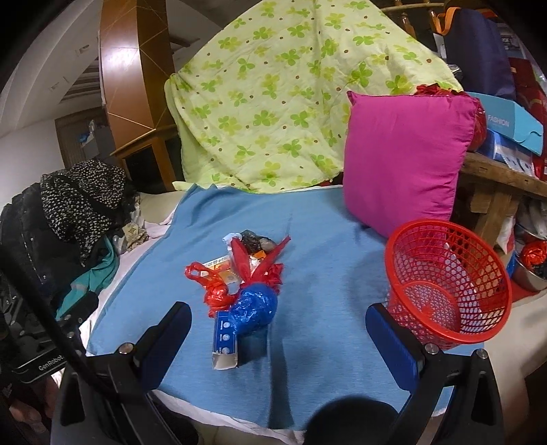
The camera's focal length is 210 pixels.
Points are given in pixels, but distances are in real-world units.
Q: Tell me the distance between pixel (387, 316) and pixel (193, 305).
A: 433 millimeters
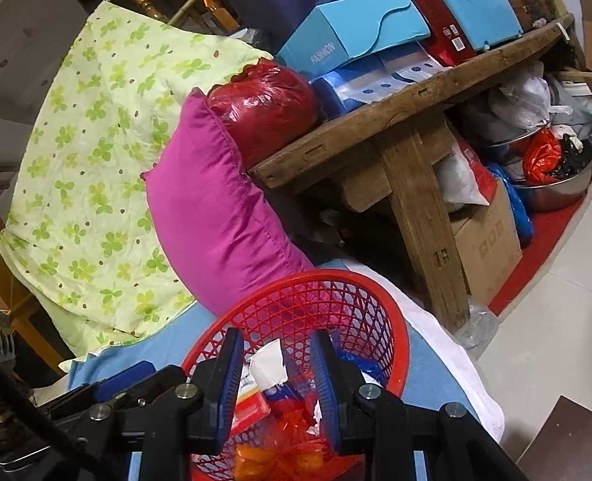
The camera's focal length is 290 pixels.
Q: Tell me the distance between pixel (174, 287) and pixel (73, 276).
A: 504 millimeters
